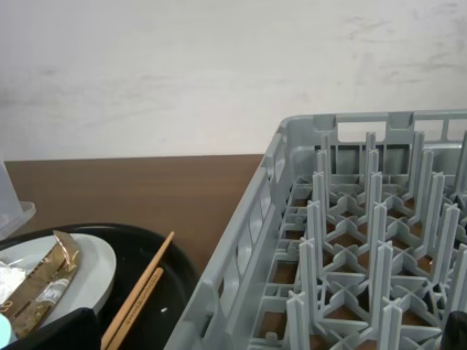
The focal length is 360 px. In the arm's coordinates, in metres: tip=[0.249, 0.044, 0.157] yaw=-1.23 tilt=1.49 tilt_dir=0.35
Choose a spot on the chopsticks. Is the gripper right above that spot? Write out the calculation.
Chopsticks: at (134, 297)
Going straight down, the gripper lands: below the image
Error right in the image ≈ -0.143 m
Error up in the image ≈ 0.179 m
Image right, in the arm's axes = (cos(yaw), sin(yaw)) = (cos(-1.23), sin(-1.23)) = (0.334, -0.942)
Image up, in the arm's axes = (-sin(yaw), cos(yaw)) = (0.942, 0.334)
Move = error right × image right + error up × image up = -0.143 × (0.334, -0.942) + 0.179 × (0.942, 0.334) = (0.121, 0.194) m
Target = tip + move = (0.249, 0.044) + (0.121, 0.194) = (0.370, 0.238) m
Length of the move = √(0.121² + 0.194²) = 0.229 m
Lined up (within 0.02 m)? 0.229 ≥ 0.02, so no
